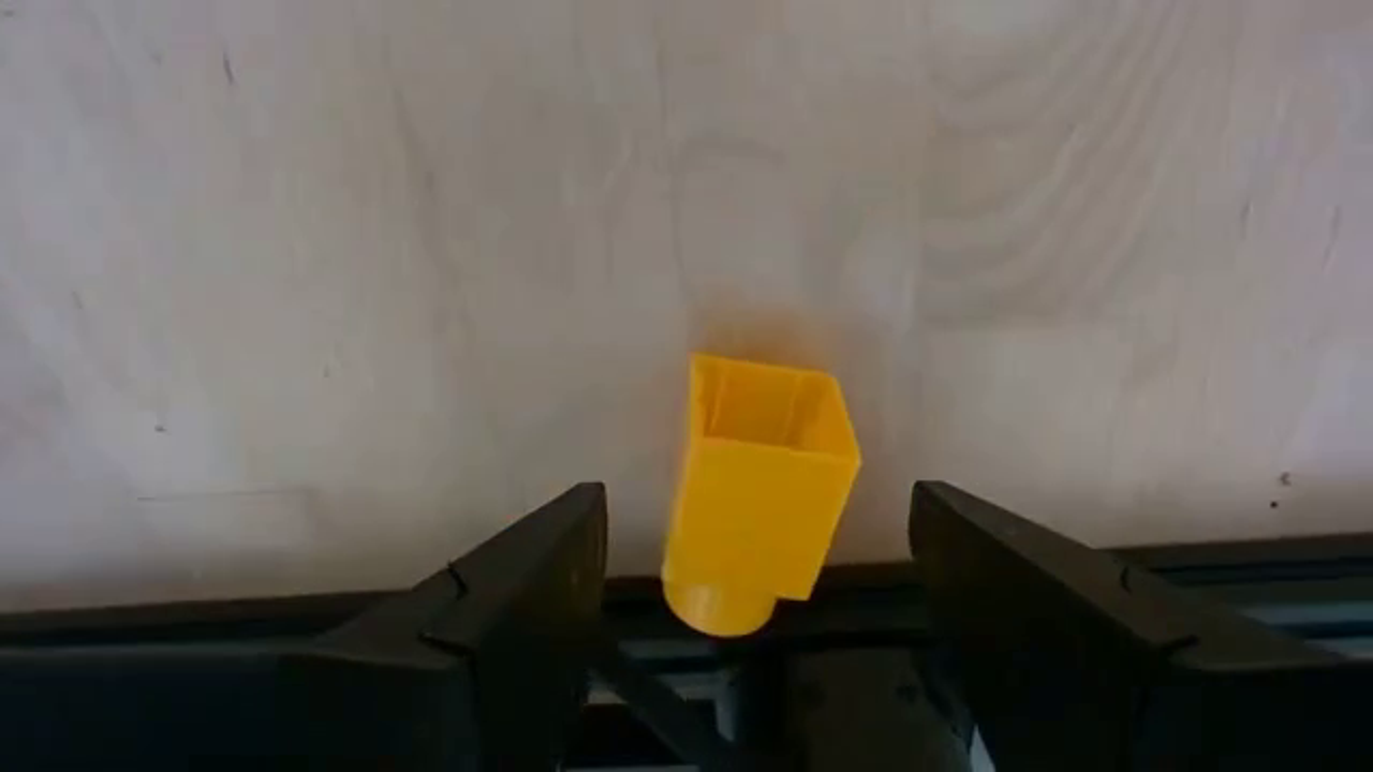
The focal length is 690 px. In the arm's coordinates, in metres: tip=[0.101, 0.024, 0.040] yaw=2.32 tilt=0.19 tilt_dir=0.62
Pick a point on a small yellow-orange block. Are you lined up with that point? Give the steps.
Small yellow-orange block: pixel (760, 500)
Going straight down, the gripper lands at: (754, 477)
Gap right in the picture ≈ 0.001 m
Gap up in the picture ≈ -0.005 m
Picture right, in the arm's axes = (cos(yaw), sin(yaw)) = (cos(2.32), sin(2.32)) = (-0.681, 0.732)
Picture up, in the arm's axes = (-sin(yaw), cos(yaw)) = (-0.732, -0.681)
Move = gap right × picture right + gap up × picture up = 0.001 × (-0.681, 0.732) + (-0.005) × (-0.732, -0.681) = (0.003, 0.004) m
New position = tip + move = (0.101, 0.024) + (0.003, 0.004) = (0.104, 0.028) m
Length of the move = √(0.003² + 0.004²) = 0.005 m
Lined up (within 0.02 m)? 0.005 < 0.02, so yes
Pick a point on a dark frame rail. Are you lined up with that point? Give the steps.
Dark frame rail: pixel (1030, 580)
Going straight down, the gripper lands at: (754, 477)
Gap right in the picture ≈ 0.026 m
Gap up in the picture ≈ 0.017 m, ignoring height (the point only appears below the landing spot because of the viewpoint)
Picture right, in the arm's axes = (cos(yaw), sin(yaw)) = (cos(2.32), sin(2.32)) = (-0.681, 0.732)
Picture up, in the arm's axes = (-sin(yaw), cos(yaw)) = (-0.732, -0.681)
Move = gap right × picture right + gap up × picture up = 0.026 × (-0.681, 0.732) + 0.017 × (-0.732, -0.681) = (-0.030, 0.007) m
New position = tip + move = (0.101, 0.024) + (-0.030, 0.007) = (0.071, 0.031) m
Length of the move = √((-0.030)² + 0.007²) = 0.031 m
Lined up (within 0.02 m)? 0.031 ≥ 0.02, so no
